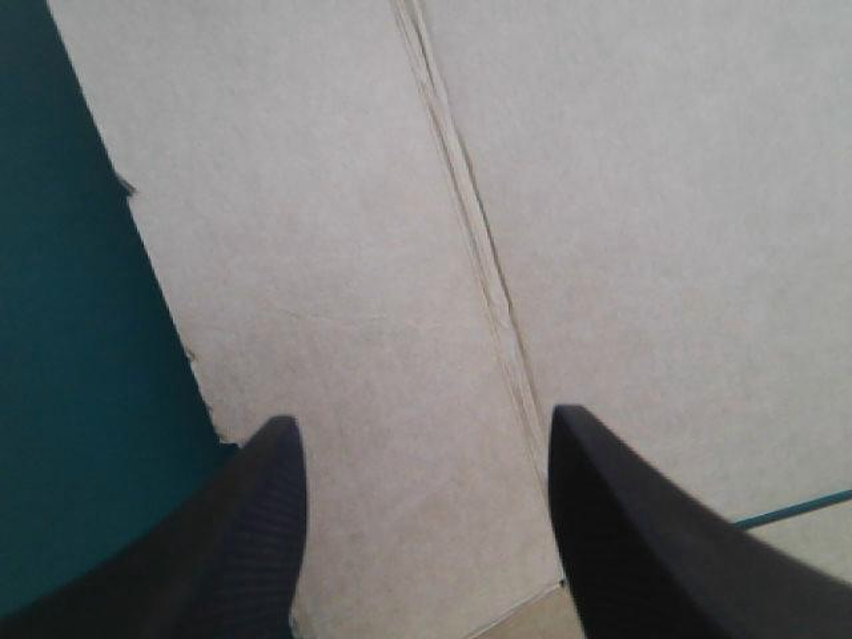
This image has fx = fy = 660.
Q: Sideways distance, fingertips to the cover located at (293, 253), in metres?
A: 0.044 metres to the left to line up with the cover located at (293, 253).
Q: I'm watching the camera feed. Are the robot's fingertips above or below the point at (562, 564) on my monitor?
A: In the image, the robot's fingertips are above the point at (562, 564).
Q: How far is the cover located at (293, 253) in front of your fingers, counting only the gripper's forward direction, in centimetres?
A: Close to 11.2 centimetres.
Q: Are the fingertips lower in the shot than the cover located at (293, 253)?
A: Yes.
